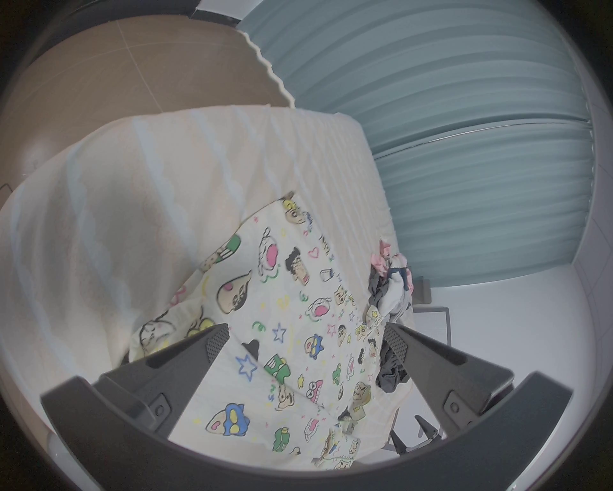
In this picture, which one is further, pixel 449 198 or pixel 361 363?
pixel 449 198

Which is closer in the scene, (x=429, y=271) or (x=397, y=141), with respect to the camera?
(x=397, y=141)

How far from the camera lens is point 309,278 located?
10.87 inches

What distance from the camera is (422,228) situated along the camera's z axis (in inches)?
52.37

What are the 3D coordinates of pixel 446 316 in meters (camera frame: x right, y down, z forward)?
(1.499, 0.762, 1.352)

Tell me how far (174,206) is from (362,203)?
1.933 ft

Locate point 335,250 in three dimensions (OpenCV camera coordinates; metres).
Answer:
(0.064, 0.013, 0.364)

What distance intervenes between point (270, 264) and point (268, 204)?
0.082m

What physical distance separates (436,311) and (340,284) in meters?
1.883

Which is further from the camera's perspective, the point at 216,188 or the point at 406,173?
the point at 406,173

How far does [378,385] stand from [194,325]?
0.744 metres

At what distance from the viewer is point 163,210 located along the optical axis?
0.120 meters

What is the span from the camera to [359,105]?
93.4cm

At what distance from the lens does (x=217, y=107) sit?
18.0cm

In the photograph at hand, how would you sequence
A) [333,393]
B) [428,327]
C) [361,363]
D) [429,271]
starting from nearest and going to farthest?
[333,393] → [361,363] → [428,327] → [429,271]

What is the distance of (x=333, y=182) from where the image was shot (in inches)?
16.35

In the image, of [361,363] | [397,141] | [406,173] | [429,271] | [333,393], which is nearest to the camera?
[333,393]

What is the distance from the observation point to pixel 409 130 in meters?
0.899

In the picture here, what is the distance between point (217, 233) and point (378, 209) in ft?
2.687

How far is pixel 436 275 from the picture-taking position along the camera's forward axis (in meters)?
1.567

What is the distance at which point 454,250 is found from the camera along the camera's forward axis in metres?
1.284

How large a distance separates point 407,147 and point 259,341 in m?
1.394

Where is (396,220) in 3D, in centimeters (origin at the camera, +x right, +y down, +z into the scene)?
(82.8, -22.7, 140.1)
